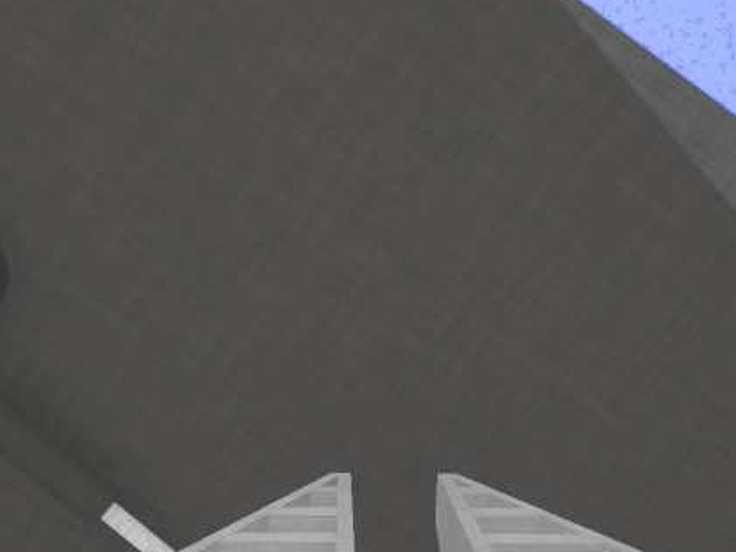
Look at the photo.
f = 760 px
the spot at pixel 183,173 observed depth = 0.151m
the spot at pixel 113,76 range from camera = 0.147m
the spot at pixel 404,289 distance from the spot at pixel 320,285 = 0.017m
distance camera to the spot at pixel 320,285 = 0.155m
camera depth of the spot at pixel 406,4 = 0.147m
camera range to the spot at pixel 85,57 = 0.146m
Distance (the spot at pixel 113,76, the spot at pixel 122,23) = 0.010m
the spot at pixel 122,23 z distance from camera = 0.145m
